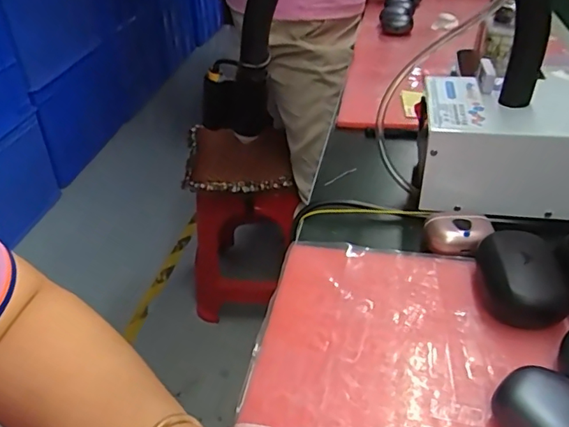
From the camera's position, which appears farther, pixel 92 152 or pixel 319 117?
pixel 92 152

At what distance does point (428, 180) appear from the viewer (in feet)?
1.55

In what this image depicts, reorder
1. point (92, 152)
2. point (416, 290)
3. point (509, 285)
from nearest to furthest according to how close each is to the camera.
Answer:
point (509, 285), point (416, 290), point (92, 152)

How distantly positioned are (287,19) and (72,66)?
1221mm

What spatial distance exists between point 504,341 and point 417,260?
100 millimetres

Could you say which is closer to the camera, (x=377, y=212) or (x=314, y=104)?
(x=377, y=212)

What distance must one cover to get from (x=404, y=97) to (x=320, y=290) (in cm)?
39.4

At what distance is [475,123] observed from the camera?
17.51 inches

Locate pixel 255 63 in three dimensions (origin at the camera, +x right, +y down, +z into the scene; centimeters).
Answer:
(-3.0, -15.4, 54.3)

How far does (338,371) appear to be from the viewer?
0.34m

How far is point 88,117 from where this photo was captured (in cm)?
197.8

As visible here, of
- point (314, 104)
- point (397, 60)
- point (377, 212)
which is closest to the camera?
point (377, 212)

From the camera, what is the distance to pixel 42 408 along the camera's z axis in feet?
0.89

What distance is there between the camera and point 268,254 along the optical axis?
1.56m

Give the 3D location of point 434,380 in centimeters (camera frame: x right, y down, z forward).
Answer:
(9.9, 11.0, 32.6)

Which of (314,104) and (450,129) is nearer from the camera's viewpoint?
(450,129)

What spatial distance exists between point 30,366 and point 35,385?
0.01 metres

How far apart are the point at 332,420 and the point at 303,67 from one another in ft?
2.63

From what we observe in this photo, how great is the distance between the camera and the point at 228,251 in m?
1.64

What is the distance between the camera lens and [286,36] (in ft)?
3.19

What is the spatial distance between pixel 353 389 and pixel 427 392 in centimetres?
4.7

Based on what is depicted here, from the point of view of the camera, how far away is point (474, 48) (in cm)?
70.4

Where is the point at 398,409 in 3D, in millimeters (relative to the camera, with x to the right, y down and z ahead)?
(71, 123, 309)
